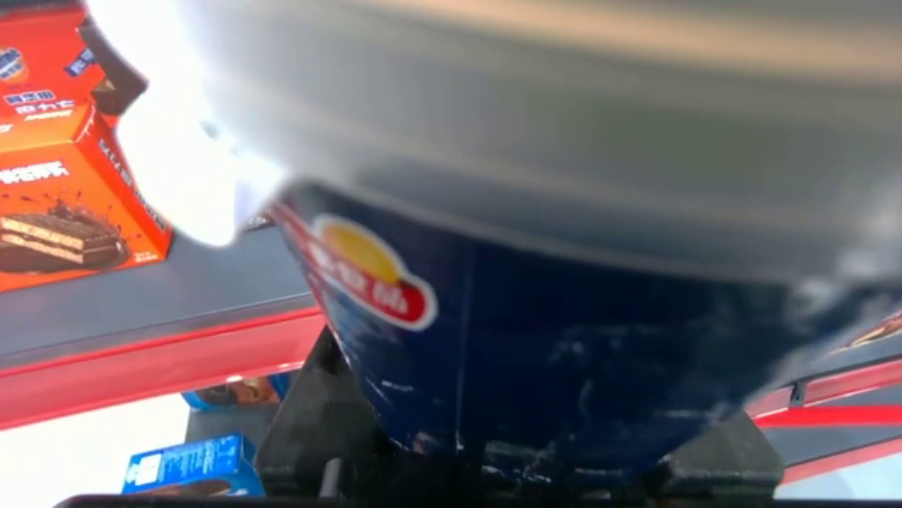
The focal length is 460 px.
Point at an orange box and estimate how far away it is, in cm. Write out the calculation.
Pixel: (82, 227)
Opposite edges: (59, 107), (88, 274)
Size in the image = sqrt((88 - 59)^2 + (274 - 107)^2) = 169 px
Physical size ≈ 10.2 cm
Distance from the camera = focal length * physical size / size in the image = 460 * 10.2 / 169 = 27.8 cm
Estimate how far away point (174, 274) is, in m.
0.292
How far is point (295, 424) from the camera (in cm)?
7.1
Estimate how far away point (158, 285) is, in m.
0.287
